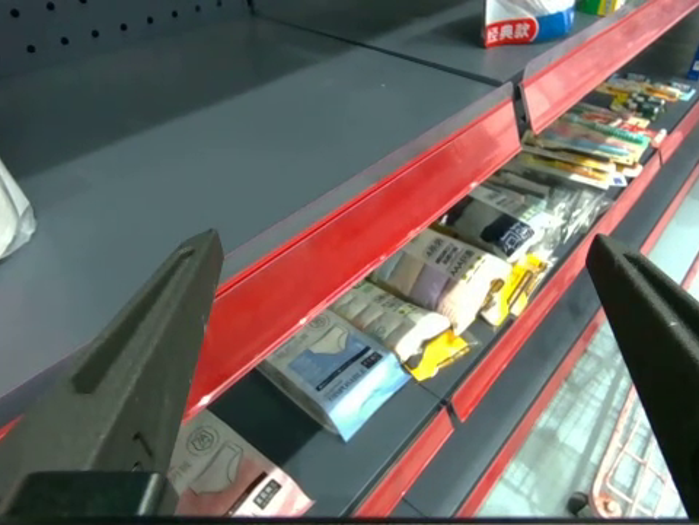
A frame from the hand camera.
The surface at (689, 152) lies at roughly 67 inches from the camera.
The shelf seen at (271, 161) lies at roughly 11 inches from the camera.
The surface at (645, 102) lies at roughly 48 inches from the camera.
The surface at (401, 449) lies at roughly 23 inches from the camera.
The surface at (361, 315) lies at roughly 28 inches from the camera.
